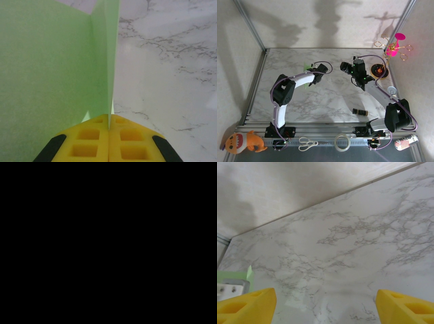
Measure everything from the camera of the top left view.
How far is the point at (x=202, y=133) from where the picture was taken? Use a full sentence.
The point at (x=202, y=133) sits 0.110 meters from the camera.
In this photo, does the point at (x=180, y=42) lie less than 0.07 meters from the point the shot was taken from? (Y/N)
N.
